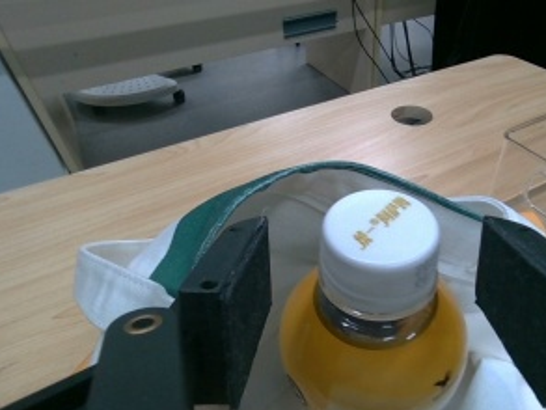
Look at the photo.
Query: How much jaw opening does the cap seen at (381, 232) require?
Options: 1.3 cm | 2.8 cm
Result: 2.8 cm
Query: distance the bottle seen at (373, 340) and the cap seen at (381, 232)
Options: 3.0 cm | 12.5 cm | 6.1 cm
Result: 3.0 cm
